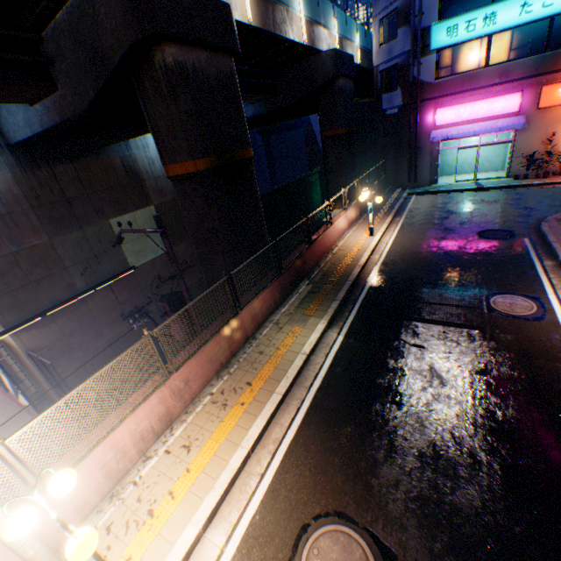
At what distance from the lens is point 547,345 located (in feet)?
21.7

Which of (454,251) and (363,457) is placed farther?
(454,251)

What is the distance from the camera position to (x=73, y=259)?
555 inches

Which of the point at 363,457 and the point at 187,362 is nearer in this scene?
the point at 363,457

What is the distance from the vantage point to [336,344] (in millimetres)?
7949

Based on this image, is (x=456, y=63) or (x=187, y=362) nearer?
(x=187, y=362)

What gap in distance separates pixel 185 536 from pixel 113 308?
1434 cm

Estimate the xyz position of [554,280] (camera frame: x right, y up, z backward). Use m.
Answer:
(8.49, -0.01, -8.70)

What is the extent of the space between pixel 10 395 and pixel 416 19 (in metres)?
34.9

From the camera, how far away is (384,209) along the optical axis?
1805cm

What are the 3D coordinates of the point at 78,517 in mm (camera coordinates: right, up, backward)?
(-3399, -3989, -4719)

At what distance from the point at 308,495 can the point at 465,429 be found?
3.13 meters

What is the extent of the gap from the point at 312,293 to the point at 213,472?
21.2ft

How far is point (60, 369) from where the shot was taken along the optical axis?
14.0 meters

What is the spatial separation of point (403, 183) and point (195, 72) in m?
18.9

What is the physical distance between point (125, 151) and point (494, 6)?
73.3ft

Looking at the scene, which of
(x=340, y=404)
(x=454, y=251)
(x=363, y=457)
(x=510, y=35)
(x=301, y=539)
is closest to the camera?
(x=301, y=539)

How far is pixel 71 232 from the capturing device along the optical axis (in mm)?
13945

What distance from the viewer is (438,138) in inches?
762

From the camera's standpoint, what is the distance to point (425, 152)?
20.6m

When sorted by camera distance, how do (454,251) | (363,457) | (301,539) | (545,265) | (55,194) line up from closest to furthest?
(301,539) → (363,457) → (545,265) → (454,251) → (55,194)

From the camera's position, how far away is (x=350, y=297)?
9.97 m

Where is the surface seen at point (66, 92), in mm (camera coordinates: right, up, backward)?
(-6596, 5787, -8633)
